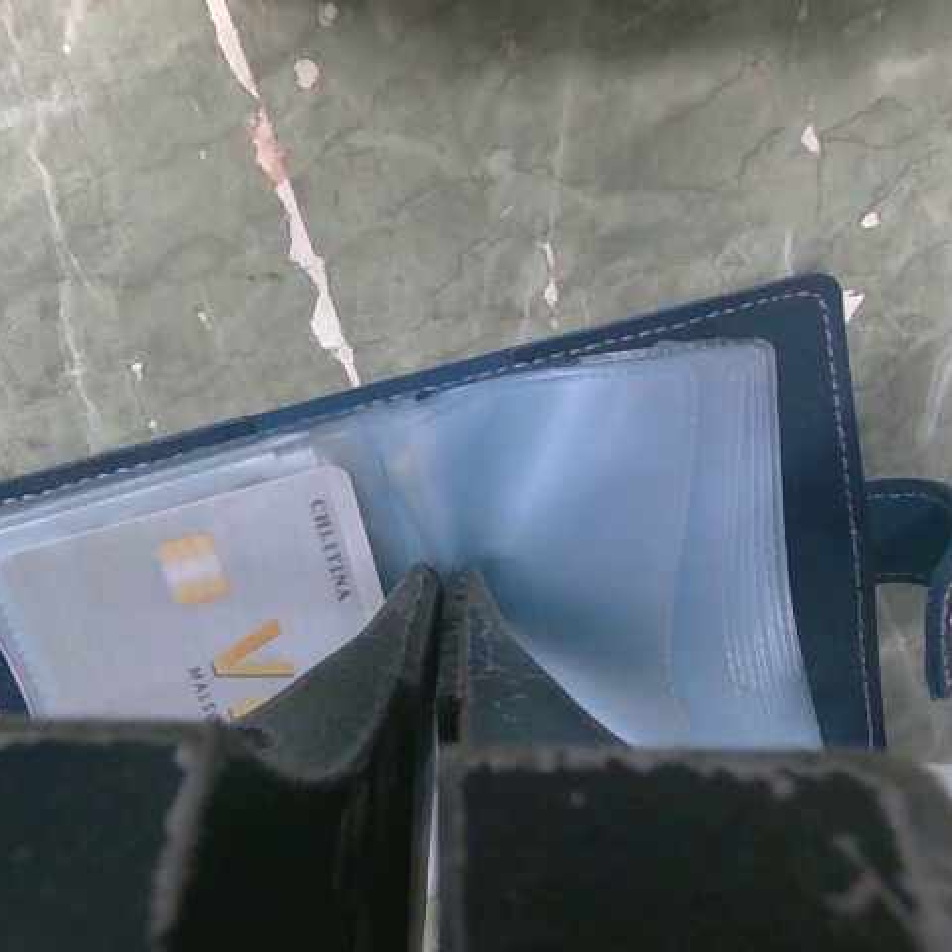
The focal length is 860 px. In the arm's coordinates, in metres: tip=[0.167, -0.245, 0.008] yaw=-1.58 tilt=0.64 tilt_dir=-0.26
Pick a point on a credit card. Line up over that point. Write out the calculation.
Credit card: pixel (177, 609)
Going straight down, the gripper lands at: (443, 571)
Offset right in the image ≈ -0.045 m
Offset up in the image ≈ -0.003 m
Image right, in the arm's axes = (cos(yaw), sin(yaw)) = (cos(-1.58), sin(-1.58)) = (-0.009, -1.000)
Image up, in the arm's axes = (-sin(yaw), cos(yaw)) = (1.000, -0.009)
Move = offset right * image right + offset up * image up = -0.045 * (-0.009, -1.000) + (-0.003) * (1.000, -0.009) = (-0.003, 0.045) m
Target = tip + move = (0.167, -0.245) + (-0.003, 0.045) = (0.164, -0.200) m
Distance to move = sqrt((-0.003)^2 + 0.045^2) = 0.045 m
Lined up to begin with (within 0.02 m)? 0.045 >= 0.02, so no
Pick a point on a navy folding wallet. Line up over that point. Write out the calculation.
Navy folding wallet: pixel (877, 530)
Going straight down, the gripper lands at: (443, 571)
Offset right in the image ≈ 0.083 m
Offset up in the image ≈ 0.005 m
Image right, in the arm's axes = (cos(yaw), sin(yaw)) = (cos(-1.58), sin(-1.58)) = (-0.009, -1.000)
Image up, in the arm's axes = (-sin(yaw), cos(yaw)) = (1.000, -0.009)
Move = offset right * image right + offset up * image up = 0.083 * (-0.009, -1.000) + 0.005 * (1.000, -0.009) = (0.004, -0.083) m
Target = tip + move = (0.167, -0.245) + (0.004, -0.083) = (0.171, -0.328) m
Distance to move = sqrt(0.004^2 + (-0.083)^2) = 0.083 m
Lined up to begin with (within 0.02 m)? 0.083 >= 0.02, so no
